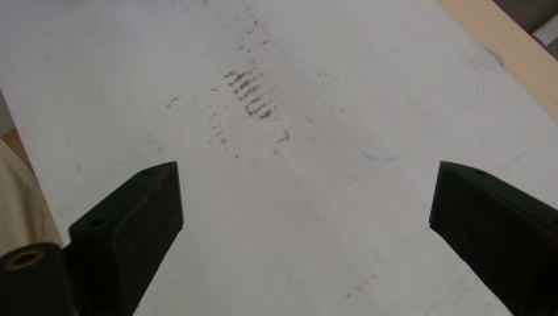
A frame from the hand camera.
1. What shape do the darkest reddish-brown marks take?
Short, roughly parallel streaks
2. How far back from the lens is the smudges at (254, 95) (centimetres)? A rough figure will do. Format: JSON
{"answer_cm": 33}
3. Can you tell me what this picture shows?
Two dark gripper jaws are held apart over a white surface with reddish-brown smudges and faint blue lines, with a light wood-coloured strip at the upper right.
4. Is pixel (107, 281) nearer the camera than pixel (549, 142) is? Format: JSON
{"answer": true}
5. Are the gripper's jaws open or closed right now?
The gripper is open, with a wide gap between its two jaws.
